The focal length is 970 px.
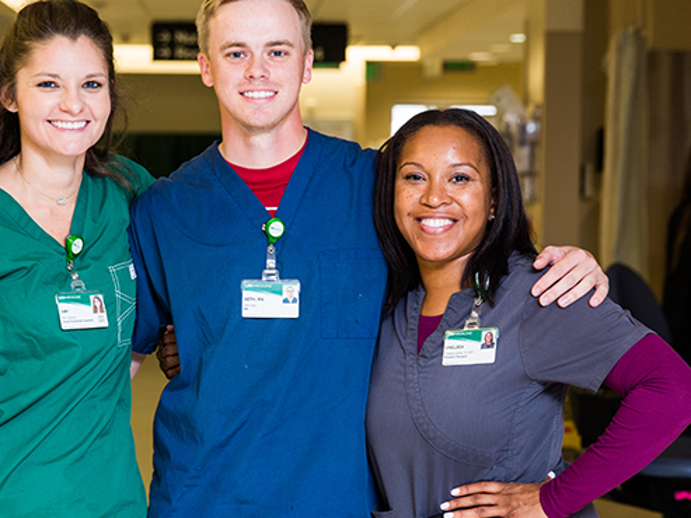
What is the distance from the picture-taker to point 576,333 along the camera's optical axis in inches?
59.6

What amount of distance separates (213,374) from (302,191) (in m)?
0.34

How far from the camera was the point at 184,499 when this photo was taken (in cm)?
157

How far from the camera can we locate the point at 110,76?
1.65 metres

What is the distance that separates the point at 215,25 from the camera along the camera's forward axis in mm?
1659

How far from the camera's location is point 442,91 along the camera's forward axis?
1374 centimetres

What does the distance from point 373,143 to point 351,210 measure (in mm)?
11712

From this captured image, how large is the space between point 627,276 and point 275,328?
2.11 meters

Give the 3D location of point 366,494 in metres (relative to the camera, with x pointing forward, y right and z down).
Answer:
(1.60, 0.03, 0.39)

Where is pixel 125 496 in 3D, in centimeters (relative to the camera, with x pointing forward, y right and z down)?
(155, -36, 38)

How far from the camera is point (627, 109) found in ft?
19.4

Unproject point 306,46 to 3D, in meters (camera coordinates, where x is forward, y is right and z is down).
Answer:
(1.71, -0.07, -0.37)

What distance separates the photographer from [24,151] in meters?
1.60

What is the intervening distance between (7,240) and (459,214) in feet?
2.36

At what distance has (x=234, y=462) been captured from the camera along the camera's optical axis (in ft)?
5.12

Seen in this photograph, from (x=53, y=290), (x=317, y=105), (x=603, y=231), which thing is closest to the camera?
(x=53, y=290)

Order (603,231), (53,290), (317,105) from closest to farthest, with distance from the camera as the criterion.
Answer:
(53,290) < (603,231) < (317,105)

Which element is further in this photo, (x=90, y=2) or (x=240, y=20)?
(x=90, y=2)

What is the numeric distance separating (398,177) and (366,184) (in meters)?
0.09

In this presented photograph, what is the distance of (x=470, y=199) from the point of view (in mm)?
1596

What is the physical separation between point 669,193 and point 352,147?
15.9 feet

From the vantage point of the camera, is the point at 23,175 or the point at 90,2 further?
the point at 90,2

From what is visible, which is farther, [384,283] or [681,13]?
[681,13]
